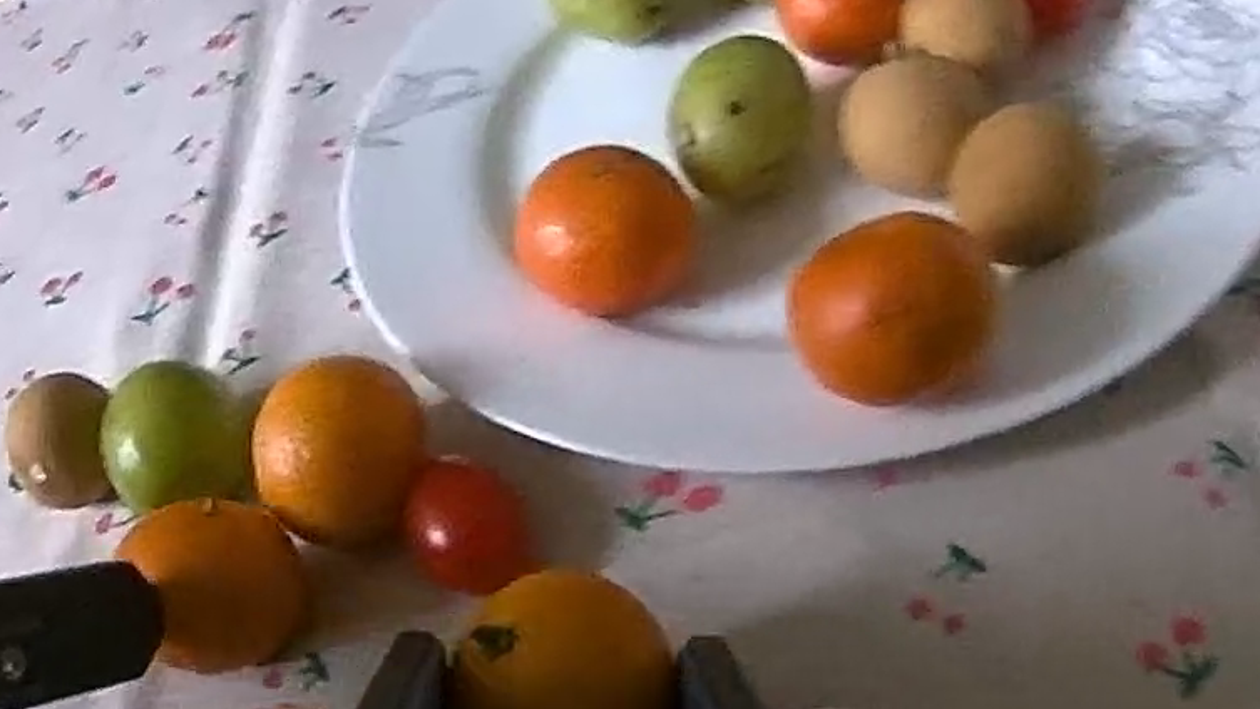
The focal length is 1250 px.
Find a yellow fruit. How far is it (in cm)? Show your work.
Pixel: (342, 420)
Edges: (304, 536), (368, 359)
Size in the image = sqrt((368 - 304)^2 + (536 - 359)^2) = 188 px
Physical size ≈ 3.2 cm
Distance = focal length * physical size / size in the image = 1250 * 3.2 / 188 = 21.3 cm
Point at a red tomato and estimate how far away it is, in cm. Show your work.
Pixel: (464, 519)
Edges: (414, 552), (517, 497)
Size in the image = sqrt((517 - 414)^2 + (552 - 497)^2) = 117 px
Physical size ≈ 1.9 cm
Distance = focal length * physical size / size in the image = 1250 * 1.9 / 117 = 20.3 cm
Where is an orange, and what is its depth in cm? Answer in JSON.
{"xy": [566, 663], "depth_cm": 13.5}
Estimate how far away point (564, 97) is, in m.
0.28
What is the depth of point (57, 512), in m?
0.26
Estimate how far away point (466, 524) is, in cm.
20.0
